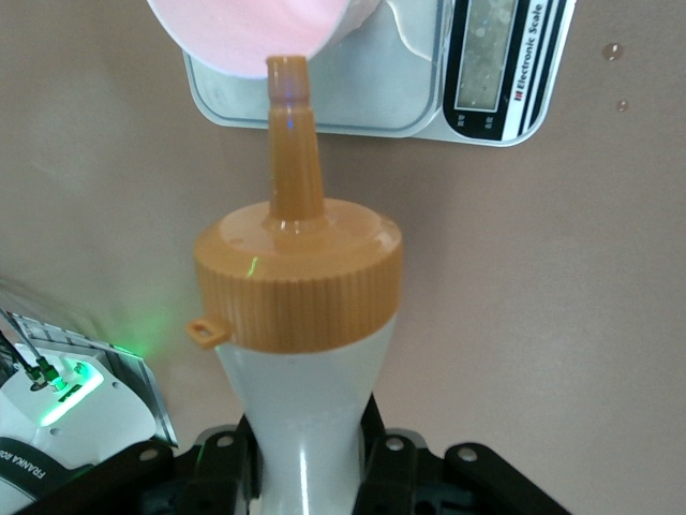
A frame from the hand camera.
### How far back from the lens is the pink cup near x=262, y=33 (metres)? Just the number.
0.155

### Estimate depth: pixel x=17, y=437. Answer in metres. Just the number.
0.471

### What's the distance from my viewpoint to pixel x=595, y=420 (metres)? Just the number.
0.323

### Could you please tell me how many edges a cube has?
A cube has 12 edges.

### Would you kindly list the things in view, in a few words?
Squeeze bottle, electronic scale, pink-and-white container, gripper, robot arm, droplets.

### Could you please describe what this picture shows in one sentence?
A black gripper holds a white squeeze bottle with an orange cap above a beige surface, with an electronic scale carrying a container with a pink interior and part of a white robot arm nearby.

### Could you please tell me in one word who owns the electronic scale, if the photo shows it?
Unknown

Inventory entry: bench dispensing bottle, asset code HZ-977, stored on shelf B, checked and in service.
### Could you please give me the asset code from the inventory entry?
Asset code HZ-977

